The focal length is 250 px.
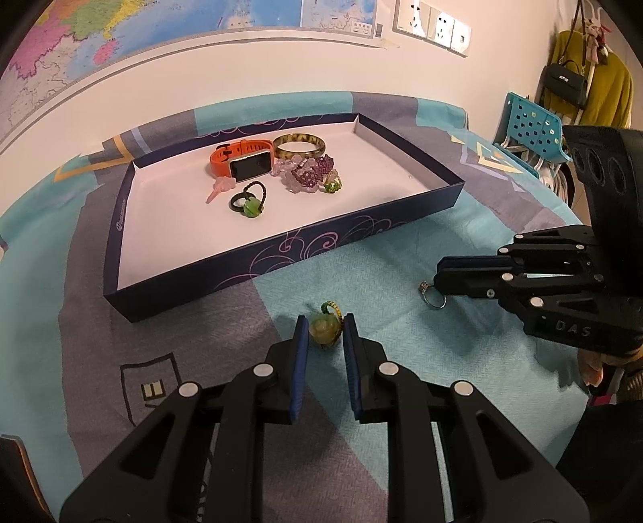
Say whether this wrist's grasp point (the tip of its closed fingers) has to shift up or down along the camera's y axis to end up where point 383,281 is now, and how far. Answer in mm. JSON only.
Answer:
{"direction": "up", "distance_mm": 21}

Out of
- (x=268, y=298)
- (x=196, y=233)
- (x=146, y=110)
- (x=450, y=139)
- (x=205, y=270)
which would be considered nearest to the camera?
(x=205, y=270)

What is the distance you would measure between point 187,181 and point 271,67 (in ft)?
0.716

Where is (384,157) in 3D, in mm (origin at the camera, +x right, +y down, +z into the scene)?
(74, -125, 277)

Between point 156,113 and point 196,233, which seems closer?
point 196,233

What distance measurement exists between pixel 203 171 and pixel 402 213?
200mm

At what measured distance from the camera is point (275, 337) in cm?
12.9

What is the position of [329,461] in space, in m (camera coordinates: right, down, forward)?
(0.003, 0.095, 0.088)

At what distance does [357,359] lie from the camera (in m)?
0.085

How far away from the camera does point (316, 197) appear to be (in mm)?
208

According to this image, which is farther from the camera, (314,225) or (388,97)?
(388,97)

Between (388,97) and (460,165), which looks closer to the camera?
(460,165)

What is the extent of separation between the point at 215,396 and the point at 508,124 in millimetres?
1027

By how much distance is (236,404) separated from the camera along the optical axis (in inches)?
2.40

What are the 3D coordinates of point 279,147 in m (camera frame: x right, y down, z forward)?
(-0.052, -0.131, 0.267)

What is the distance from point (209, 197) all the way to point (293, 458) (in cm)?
20.1

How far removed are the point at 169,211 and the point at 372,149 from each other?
244 mm

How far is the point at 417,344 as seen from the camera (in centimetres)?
13.2

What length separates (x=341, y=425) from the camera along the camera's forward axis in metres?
0.101

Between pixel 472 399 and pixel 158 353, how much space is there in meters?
0.152

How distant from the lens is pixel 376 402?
0.222 feet

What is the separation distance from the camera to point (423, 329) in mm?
139

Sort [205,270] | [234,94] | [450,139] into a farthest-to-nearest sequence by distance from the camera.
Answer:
[450,139] → [234,94] → [205,270]

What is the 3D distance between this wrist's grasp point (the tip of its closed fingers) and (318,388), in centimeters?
3.5

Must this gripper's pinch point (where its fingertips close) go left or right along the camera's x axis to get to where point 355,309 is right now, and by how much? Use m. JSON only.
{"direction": "right", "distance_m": 0.019}

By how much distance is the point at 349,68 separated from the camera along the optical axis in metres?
0.324

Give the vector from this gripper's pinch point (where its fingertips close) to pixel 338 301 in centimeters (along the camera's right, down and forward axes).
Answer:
(0.9, -1.0, 1.7)
